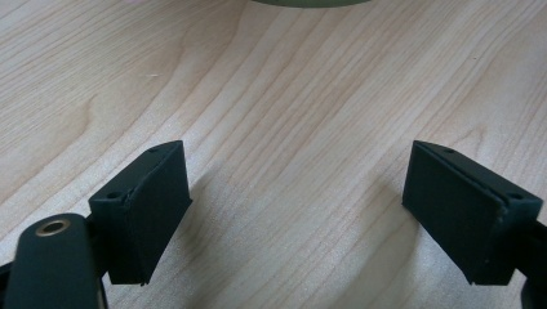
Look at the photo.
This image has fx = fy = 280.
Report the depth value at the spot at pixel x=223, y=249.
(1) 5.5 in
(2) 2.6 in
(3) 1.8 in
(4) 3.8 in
(4)
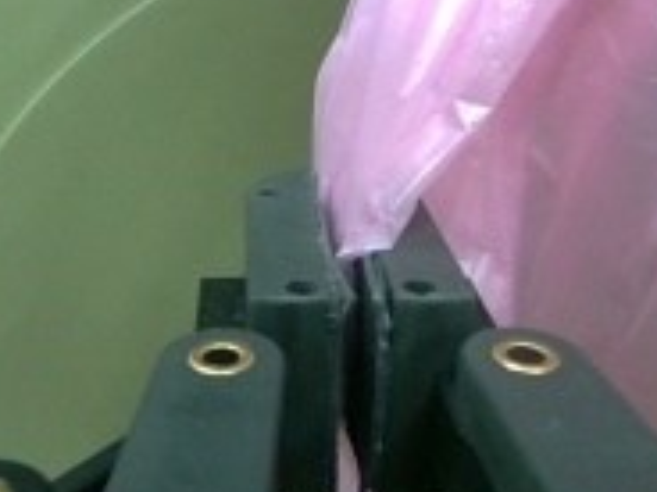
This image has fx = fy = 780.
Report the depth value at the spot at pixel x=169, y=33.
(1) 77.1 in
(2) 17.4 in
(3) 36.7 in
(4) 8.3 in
(4)
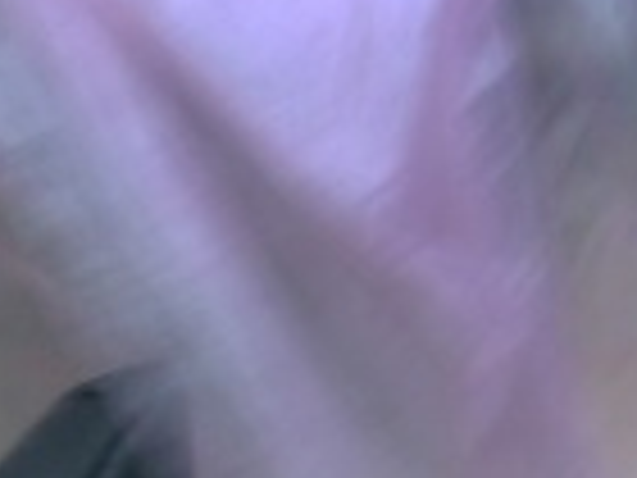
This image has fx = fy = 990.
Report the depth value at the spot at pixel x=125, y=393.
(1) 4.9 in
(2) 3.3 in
(2)
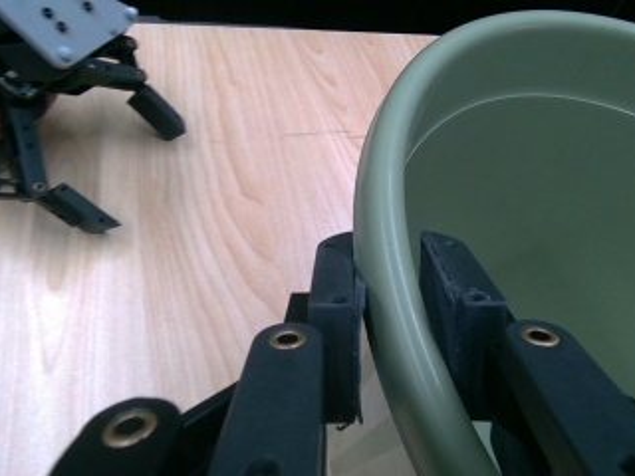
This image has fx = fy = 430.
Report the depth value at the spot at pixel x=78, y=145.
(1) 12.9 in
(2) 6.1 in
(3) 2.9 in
(1)
